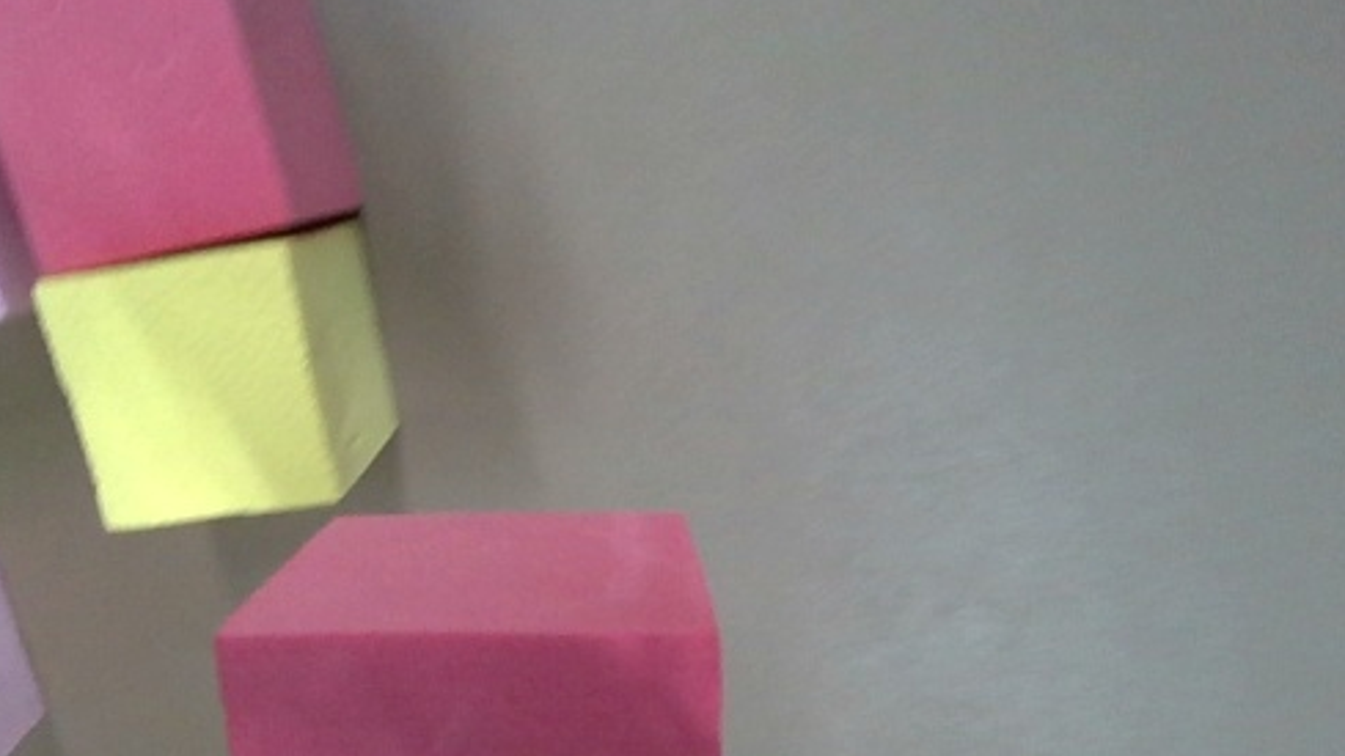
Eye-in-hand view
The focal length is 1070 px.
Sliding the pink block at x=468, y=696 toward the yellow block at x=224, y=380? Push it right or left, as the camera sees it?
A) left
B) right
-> A)
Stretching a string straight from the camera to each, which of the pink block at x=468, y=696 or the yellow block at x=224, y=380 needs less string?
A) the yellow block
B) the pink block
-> B)
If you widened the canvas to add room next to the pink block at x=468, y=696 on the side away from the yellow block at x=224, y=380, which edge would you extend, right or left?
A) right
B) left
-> A)
